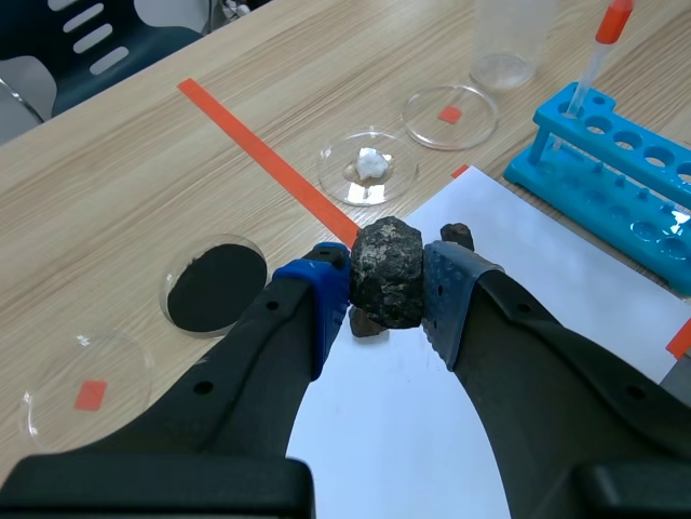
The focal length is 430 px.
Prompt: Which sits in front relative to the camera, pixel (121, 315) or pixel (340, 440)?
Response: pixel (340, 440)

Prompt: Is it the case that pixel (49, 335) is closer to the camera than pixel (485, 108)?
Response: yes

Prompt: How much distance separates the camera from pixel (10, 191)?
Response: ~41.9 cm

